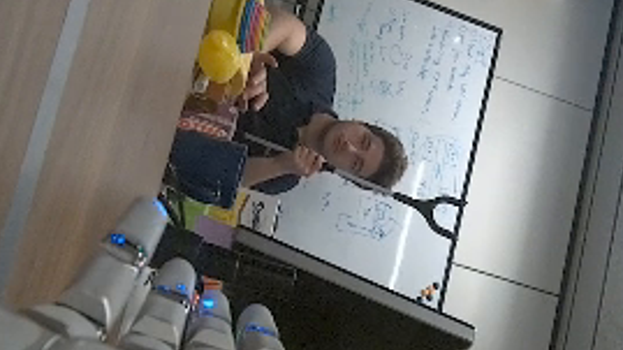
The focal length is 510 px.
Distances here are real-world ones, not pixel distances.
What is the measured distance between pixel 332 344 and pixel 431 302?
52.02 inches

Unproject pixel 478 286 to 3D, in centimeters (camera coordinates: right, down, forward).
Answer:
(76.8, 47.7, 228.3)

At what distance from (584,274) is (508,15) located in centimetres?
116.6

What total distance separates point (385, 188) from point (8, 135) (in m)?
1.440

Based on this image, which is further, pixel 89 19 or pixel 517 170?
pixel 517 170

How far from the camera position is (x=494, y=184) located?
2.367 meters

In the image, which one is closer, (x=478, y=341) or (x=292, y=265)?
(x=292, y=265)

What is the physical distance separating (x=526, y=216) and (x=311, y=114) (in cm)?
128.8

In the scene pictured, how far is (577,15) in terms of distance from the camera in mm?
2534

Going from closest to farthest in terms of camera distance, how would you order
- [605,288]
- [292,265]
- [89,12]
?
[89,12] → [292,265] → [605,288]

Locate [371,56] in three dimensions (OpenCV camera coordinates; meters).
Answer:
(0.248, -0.428, 2.151)

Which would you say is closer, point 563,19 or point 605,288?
point 605,288

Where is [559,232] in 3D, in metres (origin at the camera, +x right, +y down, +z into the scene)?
(1.167, 0.259, 2.357)

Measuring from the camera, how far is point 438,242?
6.676 ft

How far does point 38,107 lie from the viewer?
0.235 meters

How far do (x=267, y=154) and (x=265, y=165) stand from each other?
64mm

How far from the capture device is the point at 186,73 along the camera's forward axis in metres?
0.509

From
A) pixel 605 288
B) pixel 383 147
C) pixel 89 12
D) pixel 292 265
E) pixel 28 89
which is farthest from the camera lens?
pixel 605 288

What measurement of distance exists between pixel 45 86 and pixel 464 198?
6.603ft

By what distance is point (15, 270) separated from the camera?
0.241 m

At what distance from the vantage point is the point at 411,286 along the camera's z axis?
1993 millimetres

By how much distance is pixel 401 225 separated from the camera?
202.8cm

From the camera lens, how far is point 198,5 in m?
0.491
